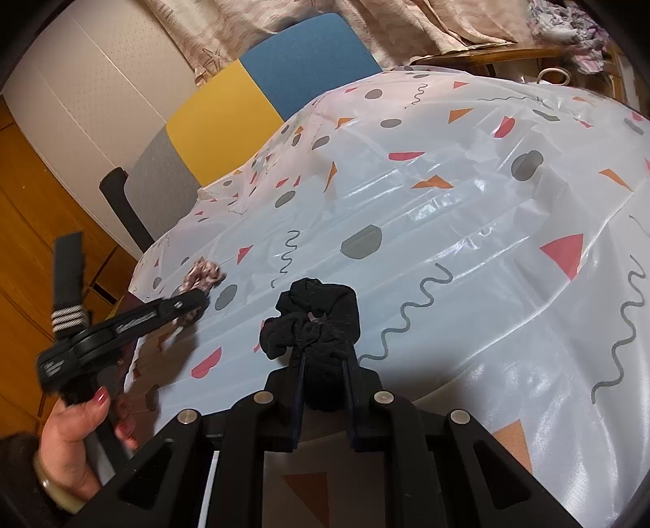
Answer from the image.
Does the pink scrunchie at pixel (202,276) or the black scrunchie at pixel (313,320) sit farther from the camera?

the pink scrunchie

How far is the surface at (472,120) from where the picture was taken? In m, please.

0.182 m

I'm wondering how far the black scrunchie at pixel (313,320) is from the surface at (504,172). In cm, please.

16.9 cm

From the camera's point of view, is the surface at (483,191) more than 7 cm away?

yes

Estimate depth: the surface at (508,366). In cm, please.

7.8 cm

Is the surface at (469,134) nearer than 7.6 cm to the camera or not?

no

